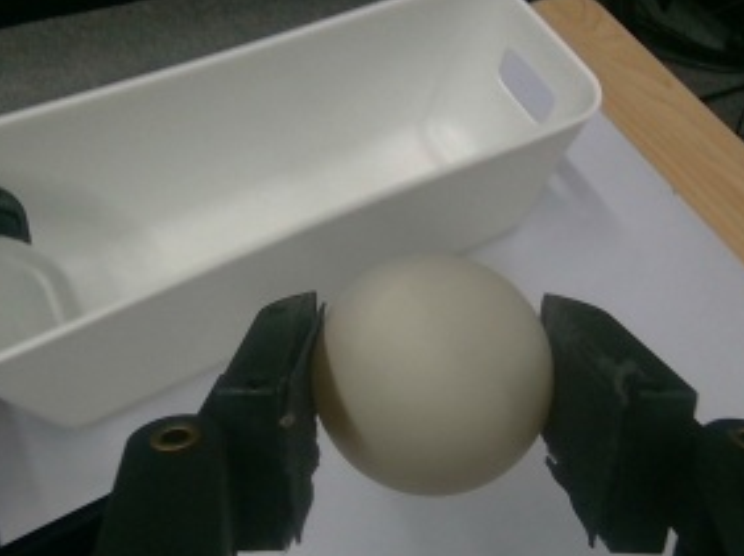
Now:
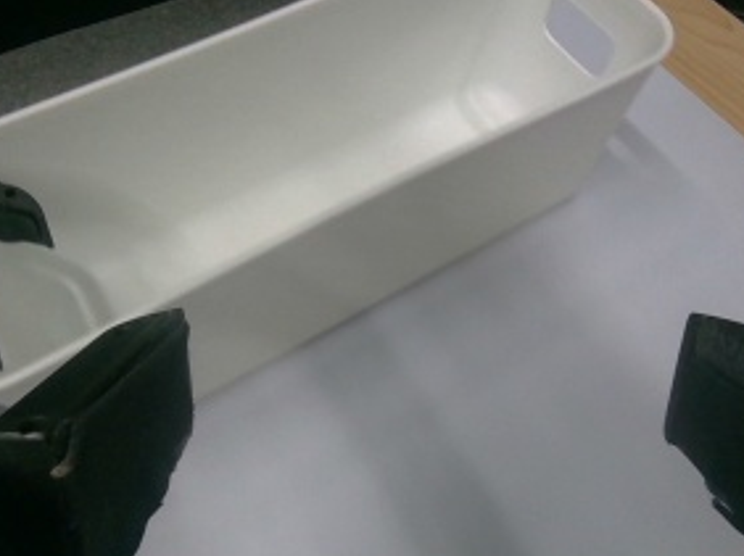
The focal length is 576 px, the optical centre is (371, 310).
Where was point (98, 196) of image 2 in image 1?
[75, 197]
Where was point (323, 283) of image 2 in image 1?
[280, 293]
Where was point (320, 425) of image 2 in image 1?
hidden
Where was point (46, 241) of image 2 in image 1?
[24, 237]
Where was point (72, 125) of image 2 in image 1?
[57, 131]
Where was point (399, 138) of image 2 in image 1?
[362, 162]
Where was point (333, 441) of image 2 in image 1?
hidden
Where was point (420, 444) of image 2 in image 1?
hidden
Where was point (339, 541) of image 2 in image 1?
hidden
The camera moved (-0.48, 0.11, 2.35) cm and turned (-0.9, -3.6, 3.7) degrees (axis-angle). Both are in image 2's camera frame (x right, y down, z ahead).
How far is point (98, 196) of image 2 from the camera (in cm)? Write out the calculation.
Match in image 1: (75, 197)
Lens distortion: small
Without the rotation = (75, 197) rotated by (0.9, 3.6, -3.7) degrees = (112, 209)
Disparity in x = 112 − 98 = 14 px
Pixels from centre = 112 − 371 = -259 px
Depth = (focal length × move right − pixels from centre × move ahead) ÷ disparity = (576 × (-0.48) − (-259) × 2.35) ÷ 14 = (-276.48 − (-608.65)) ÷ 14 = 332.17 ÷ 14 = 23.7 cm
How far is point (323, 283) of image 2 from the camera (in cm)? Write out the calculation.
Match in image 1: (280, 293)
Lens distortion: small
Without the rotation = (280, 293) rotated by (0.9, 3.6, -3.7) degrees = (316, 289)
Disparity in x = 316 − 323 = -7 px, too small to triangulate
Depth by eye ≈ 21.3 cm
